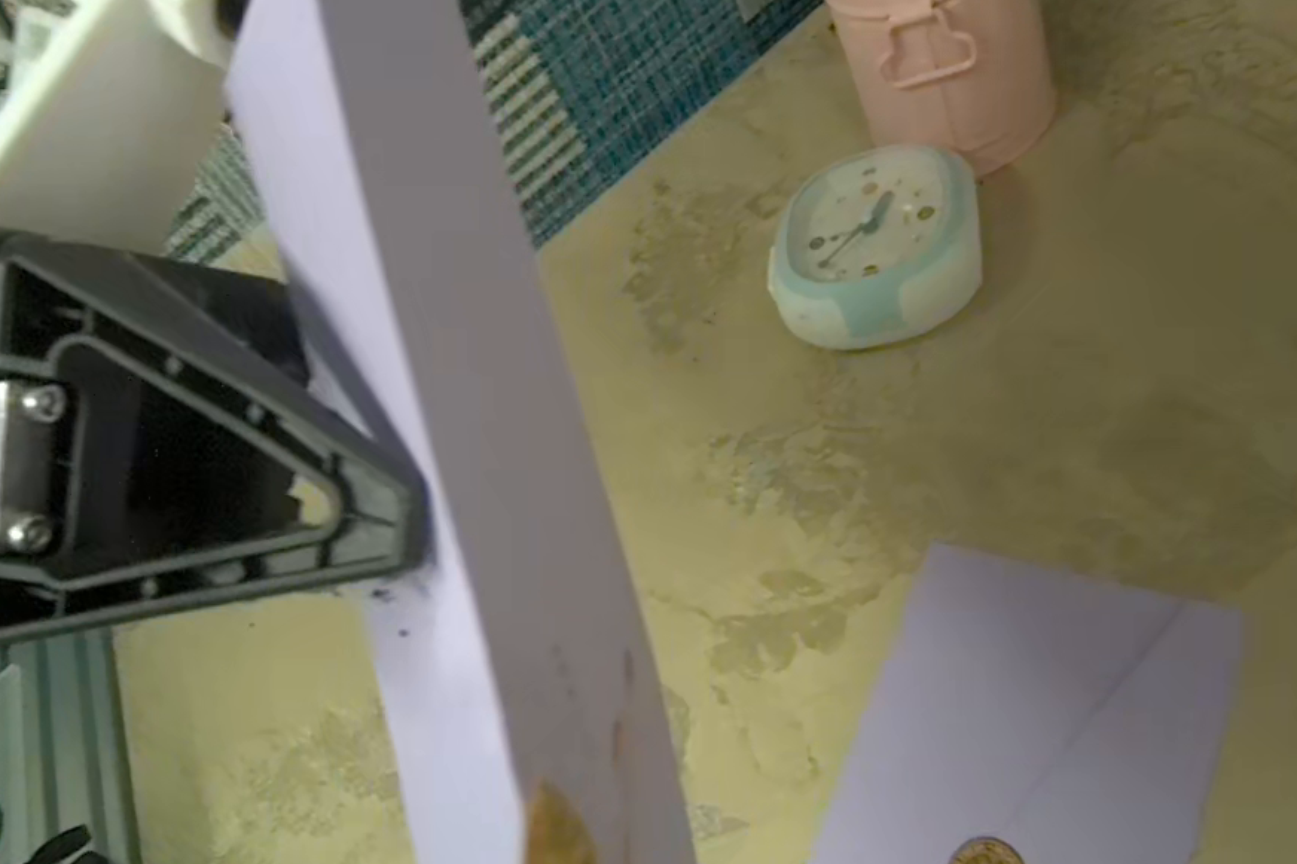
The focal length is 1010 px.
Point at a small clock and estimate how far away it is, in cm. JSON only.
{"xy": [876, 244], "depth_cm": 46.1}
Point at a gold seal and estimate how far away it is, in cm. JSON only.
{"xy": [985, 863], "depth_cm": 32.9}
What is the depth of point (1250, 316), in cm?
39.5
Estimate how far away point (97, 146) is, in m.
0.185
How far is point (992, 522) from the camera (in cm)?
39.7
